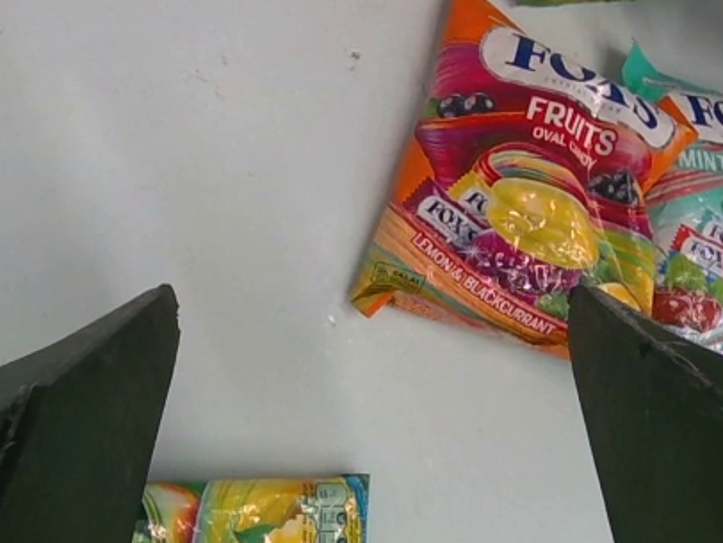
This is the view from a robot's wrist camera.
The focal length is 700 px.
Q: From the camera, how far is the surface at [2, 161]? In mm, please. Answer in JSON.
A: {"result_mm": 239}
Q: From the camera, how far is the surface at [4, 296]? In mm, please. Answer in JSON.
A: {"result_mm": 234}
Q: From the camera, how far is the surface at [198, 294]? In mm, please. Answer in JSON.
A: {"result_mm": 259}
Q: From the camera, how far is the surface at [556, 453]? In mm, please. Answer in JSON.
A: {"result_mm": 312}
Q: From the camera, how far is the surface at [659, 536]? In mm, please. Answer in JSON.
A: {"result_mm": 103}
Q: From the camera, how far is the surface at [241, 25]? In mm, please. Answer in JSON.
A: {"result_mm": 279}
